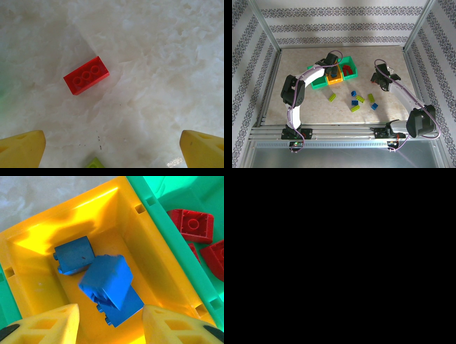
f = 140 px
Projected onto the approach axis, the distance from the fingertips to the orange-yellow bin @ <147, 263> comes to 5.8 centimetres.
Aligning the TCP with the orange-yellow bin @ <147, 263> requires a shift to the right.
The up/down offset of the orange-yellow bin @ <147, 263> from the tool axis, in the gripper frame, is 0.7 centimetres up.
